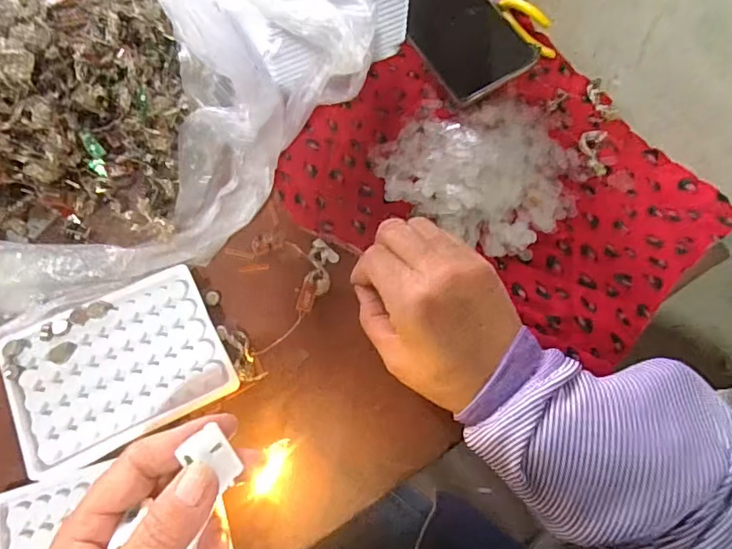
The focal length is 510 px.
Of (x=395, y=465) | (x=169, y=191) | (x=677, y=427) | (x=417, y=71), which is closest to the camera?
(x=677, y=427)

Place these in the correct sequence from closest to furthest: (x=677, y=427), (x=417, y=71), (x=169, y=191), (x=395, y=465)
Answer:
(x=677, y=427) < (x=395, y=465) < (x=169, y=191) < (x=417, y=71)

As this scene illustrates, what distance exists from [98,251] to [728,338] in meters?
0.515

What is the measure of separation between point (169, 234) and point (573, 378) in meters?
0.268

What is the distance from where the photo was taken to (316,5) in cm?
30.5

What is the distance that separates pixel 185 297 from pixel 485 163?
0.251 meters

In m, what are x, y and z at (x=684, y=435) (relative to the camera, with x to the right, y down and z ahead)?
(0.164, 0.084, 0.283)

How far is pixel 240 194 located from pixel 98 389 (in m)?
0.164

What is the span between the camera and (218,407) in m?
0.328

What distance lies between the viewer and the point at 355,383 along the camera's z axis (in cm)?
34.5

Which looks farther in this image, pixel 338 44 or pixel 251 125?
pixel 251 125

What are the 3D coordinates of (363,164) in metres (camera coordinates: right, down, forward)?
(-0.002, -0.088, 0.407)

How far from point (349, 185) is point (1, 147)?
246 millimetres

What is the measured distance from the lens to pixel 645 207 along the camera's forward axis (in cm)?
42.2

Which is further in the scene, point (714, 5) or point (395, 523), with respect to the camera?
point (395, 523)

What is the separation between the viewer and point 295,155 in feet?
1.307

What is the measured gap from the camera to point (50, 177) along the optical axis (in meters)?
0.332

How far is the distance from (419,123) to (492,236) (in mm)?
113

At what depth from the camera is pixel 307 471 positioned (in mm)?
319

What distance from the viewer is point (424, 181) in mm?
402

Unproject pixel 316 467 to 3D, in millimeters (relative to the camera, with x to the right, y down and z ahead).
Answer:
(-32, 122, 321)

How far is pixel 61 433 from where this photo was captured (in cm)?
29.3
